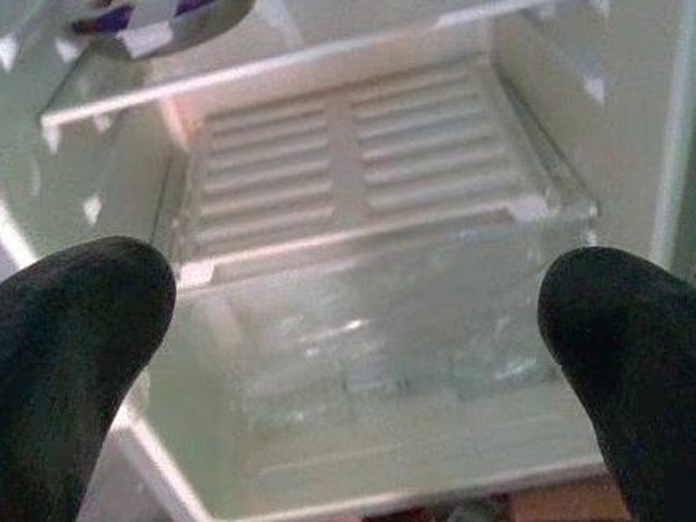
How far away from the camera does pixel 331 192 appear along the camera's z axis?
55.0cm

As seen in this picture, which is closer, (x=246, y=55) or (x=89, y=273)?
(x=89, y=273)

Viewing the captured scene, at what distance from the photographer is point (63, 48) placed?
1.484 ft

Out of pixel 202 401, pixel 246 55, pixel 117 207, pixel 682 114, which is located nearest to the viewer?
pixel 682 114

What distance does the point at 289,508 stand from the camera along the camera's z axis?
0.626 meters

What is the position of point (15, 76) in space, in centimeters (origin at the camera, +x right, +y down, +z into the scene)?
(-20.8, -11.6, 39.4)

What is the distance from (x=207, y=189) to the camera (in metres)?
0.597

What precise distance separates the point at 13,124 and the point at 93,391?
36.3cm

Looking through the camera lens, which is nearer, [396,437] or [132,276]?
[132,276]

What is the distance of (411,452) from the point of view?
640 mm

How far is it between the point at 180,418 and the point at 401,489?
214 mm

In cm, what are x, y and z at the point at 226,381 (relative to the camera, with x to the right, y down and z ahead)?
(-12.1, 12.0, 65.3)

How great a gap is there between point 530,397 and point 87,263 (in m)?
0.621

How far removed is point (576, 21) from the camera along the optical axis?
447 millimetres

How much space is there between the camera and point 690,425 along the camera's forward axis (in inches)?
2.81

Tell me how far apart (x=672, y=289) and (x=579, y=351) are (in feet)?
0.061

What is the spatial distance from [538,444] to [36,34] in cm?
53.7

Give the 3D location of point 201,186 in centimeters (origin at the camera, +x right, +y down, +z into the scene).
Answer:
(-13.7, -6.9, 60.2)

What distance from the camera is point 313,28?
42.2 centimetres

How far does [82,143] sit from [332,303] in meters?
0.244

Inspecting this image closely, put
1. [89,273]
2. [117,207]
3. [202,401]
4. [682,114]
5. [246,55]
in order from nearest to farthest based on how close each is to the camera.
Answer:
[89,273] < [682,114] < [246,55] < [117,207] < [202,401]

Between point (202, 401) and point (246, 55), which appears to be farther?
point (202, 401)

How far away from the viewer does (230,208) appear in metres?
0.566
